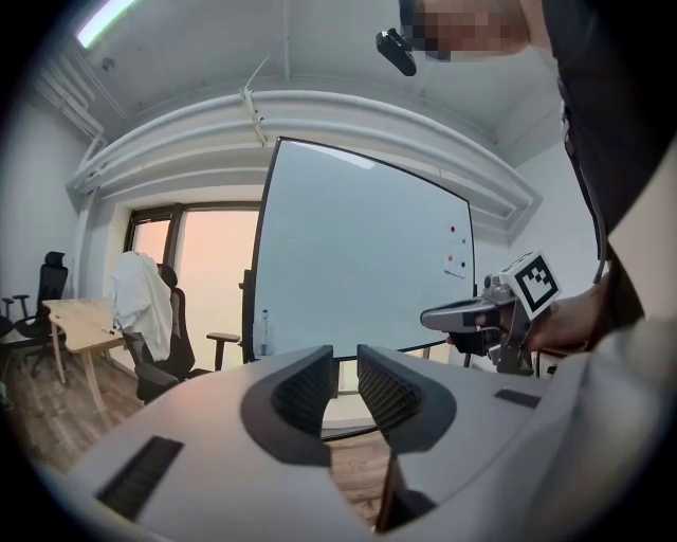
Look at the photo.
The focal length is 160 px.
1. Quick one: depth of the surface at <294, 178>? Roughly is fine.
roughly 57 cm
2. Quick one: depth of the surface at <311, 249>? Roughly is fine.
roughly 58 cm
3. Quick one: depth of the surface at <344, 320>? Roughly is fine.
roughly 60 cm
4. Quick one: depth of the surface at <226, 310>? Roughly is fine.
roughly 127 cm
